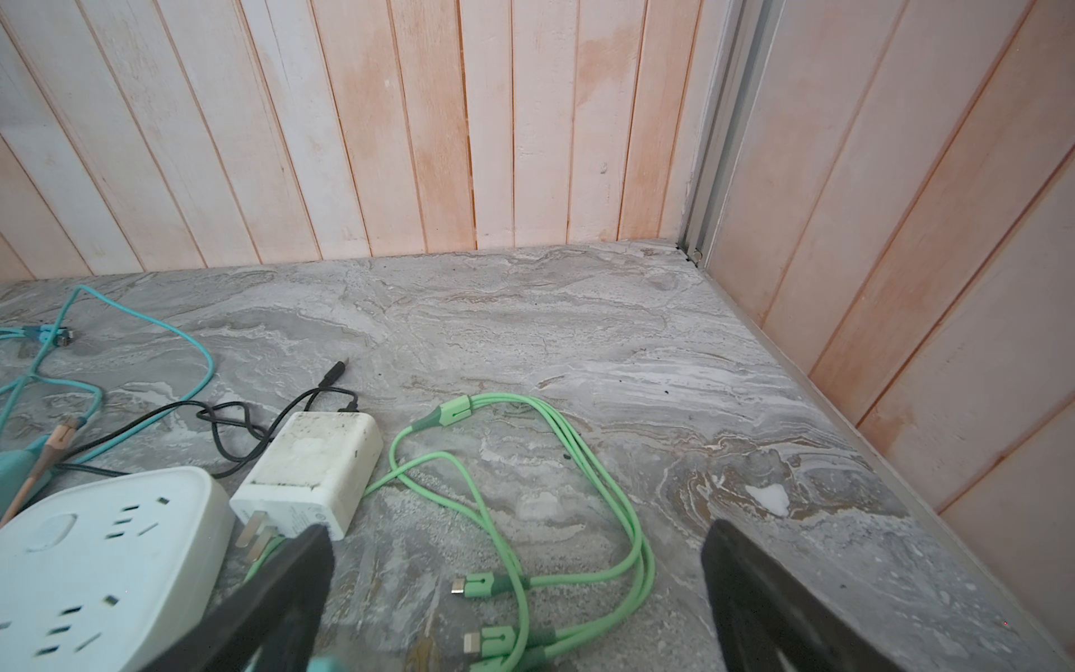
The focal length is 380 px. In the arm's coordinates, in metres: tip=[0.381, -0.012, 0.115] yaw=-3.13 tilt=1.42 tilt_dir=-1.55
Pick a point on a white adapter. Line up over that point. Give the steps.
White adapter: at (314, 465)
Going straight down, the gripper lands: below the picture
Gap right in the picture ~ -0.104 m
Gap up in the picture ~ 0.076 m
Picture right, in the arm's axes = (cos(yaw), sin(yaw)) = (cos(-3.13), sin(-3.13)) = (-1.000, -0.012)
Picture up, in the arm's axes = (-sin(yaw), cos(yaw)) = (0.012, -1.000)
Move = gap right * picture right + gap up * picture up = -0.104 * (-1.000, -0.012) + 0.076 * (0.012, -1.000) = (0.105, -0.075) m
Target = tip + move = (0.381, -0.012) + (0.105, -0.075) = (0.486, -0.087) m
Distance to move = sqrt(0.105**2 + (-0.075)**2) = 0.129 m
Lined up already (within 0.02 m)? 0.129 >= 0.02, so no
